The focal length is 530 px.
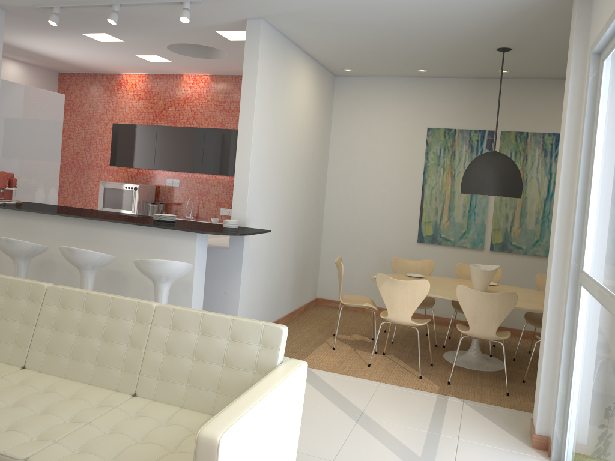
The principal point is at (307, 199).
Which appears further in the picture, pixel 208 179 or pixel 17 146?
pixel 208 179

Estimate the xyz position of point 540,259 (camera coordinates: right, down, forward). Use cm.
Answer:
(284, 74, 650)

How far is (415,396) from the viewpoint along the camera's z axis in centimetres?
438

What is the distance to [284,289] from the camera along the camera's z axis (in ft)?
20.3

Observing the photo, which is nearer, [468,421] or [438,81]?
[468,421]

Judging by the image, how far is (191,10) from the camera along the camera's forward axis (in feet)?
16.3

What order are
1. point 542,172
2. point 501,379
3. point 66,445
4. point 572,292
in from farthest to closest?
point 542,172 → point 501,379 → point 572,292 → point 66,445

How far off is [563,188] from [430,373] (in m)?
2.29

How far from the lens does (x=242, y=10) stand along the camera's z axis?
4.83m

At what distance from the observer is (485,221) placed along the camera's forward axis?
669 centimetres

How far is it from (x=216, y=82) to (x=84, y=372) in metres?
5.65

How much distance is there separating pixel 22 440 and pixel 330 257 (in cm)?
526

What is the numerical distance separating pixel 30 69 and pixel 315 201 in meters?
5.13

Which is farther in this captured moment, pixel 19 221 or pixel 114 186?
pixel 114 186

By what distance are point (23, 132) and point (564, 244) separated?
561cm

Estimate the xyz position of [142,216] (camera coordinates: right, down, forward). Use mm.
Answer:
(-1648, 173, 5314)

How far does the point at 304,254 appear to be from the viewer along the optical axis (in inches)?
266

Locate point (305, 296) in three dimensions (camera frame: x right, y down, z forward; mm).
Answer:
(-28, 1279, 6957)

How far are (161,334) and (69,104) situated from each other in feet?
23.3

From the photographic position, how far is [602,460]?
2.42m

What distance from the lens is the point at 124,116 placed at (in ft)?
27.9

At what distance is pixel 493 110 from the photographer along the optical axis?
6.67 meters

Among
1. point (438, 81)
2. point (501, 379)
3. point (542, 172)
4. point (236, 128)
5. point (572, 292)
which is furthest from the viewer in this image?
point (236, 128)
